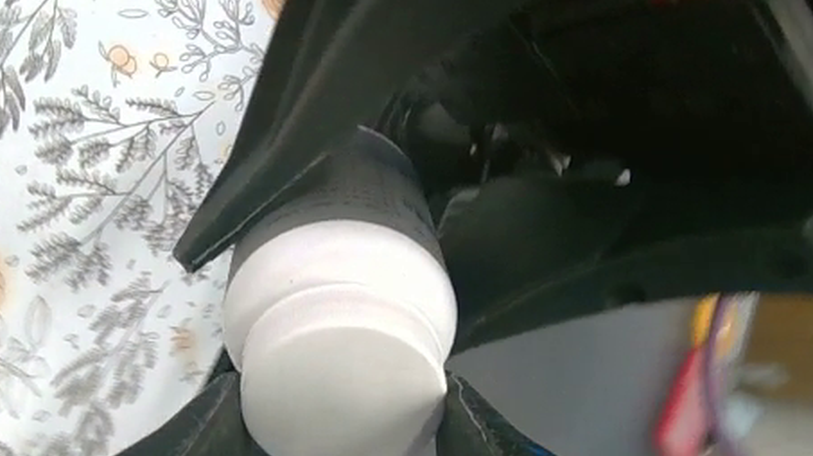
From this vantage point, how far off is the white pill bottle located at (338, 298)?
(A) 0.126m (B) 0.490m (C) 0.249m (D) 0.064m

(A) 0.126m

what depth is the white cap located at (341, 374) at
(A) 0.073m (B) 0.127m

(B) 0.127m

